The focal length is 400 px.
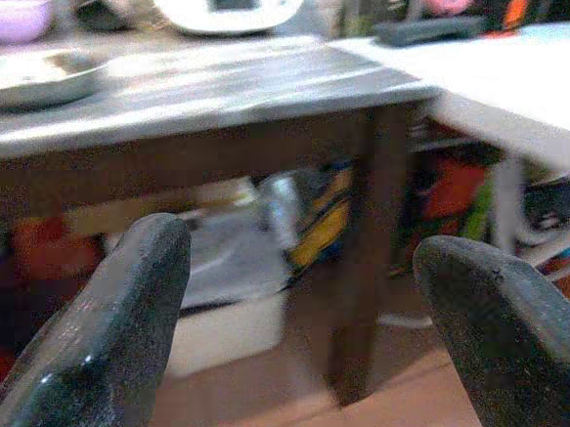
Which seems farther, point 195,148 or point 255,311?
point 255,311

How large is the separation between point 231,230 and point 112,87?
20.75 inches

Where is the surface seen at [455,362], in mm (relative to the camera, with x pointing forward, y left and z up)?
(87, -38, -33)

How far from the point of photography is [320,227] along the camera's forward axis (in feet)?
3.126

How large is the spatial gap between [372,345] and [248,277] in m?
0.287

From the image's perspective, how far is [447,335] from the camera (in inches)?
3.55

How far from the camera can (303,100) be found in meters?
0.415

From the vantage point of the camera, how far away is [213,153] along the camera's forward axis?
0.417 metres

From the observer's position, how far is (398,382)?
91.2 centimetres

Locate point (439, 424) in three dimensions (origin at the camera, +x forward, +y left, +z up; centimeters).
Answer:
(83.7, -32.9, -45.1)

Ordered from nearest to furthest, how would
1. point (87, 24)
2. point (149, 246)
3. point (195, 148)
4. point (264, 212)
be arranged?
point (149, 246) → point (195, 148) → point (87, 24) → point (264, 212)

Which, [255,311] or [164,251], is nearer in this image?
[164,251]

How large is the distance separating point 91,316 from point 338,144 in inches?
16.96

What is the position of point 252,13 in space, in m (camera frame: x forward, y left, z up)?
(0.712, 0.058, 0.361)

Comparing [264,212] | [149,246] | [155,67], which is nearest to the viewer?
[149,246]

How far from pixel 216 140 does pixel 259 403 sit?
2.258ft

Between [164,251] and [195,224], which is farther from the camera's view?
[195,224]

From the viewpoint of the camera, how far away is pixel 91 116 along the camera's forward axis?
39.1 centimetres

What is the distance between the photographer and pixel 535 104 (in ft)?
1.288

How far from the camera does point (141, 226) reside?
0.089 meters

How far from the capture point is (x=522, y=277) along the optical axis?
0.242 ft

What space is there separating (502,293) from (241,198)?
0.994 metres

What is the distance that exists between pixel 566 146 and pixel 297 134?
0.252 m
